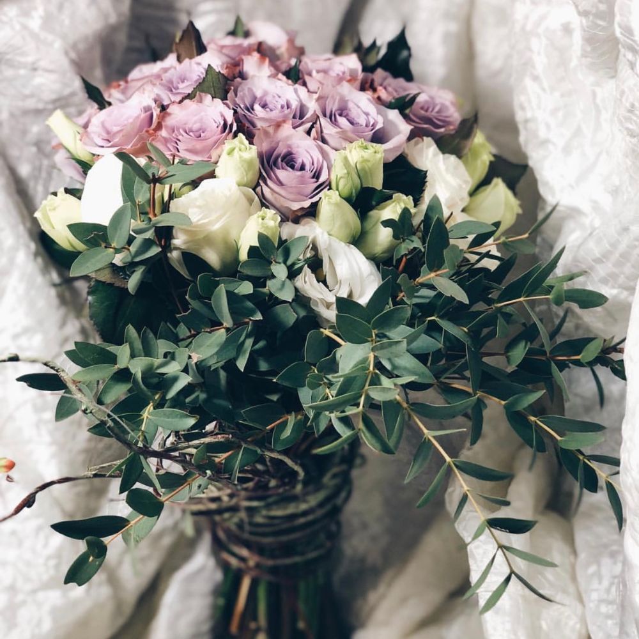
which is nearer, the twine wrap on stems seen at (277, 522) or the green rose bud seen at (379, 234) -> green rose bud
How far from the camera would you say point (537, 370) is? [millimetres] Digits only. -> 608
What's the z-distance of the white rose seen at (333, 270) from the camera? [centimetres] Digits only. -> 59
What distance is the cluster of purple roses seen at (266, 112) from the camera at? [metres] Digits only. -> 0.61
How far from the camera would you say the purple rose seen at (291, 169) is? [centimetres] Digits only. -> 60
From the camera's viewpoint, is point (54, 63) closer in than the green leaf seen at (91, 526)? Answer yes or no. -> No.
